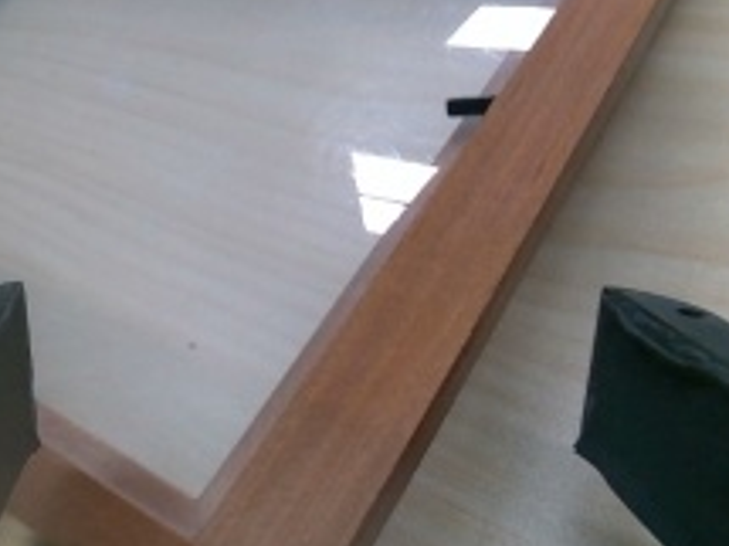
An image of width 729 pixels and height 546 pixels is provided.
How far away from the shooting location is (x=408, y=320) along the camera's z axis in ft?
0.320

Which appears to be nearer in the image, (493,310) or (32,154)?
(493,310)

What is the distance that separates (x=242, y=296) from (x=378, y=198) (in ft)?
0.127

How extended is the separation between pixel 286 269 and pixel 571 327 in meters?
0.062

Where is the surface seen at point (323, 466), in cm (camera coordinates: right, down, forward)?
(-0.5, 2.2, 8.5)

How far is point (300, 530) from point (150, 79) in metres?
0.175

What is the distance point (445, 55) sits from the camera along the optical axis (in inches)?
7.58

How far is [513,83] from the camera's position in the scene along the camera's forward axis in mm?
143

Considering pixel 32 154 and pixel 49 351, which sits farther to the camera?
pixel 32 154

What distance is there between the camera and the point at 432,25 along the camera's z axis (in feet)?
0.655

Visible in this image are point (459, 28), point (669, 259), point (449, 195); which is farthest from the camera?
point (459, 28)

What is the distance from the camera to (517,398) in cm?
14.1

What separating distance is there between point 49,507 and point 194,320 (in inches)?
3.33

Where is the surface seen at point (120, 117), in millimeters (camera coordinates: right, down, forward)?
(-74, -47, 214)

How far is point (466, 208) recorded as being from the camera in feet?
0.373

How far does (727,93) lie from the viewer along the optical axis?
0.166 m

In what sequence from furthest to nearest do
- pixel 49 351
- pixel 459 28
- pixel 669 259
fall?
pixel 459 28 → pixel 49 351 → pixel 669 259

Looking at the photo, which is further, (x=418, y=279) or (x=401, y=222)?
(x=401, y=222)

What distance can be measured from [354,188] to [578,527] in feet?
0.287

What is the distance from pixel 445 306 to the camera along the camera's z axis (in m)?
0.098

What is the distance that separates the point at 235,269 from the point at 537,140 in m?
0.078

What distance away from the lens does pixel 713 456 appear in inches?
3.15

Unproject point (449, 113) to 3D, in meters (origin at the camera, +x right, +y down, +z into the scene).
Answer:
(0.019, -0.038, 0.180)
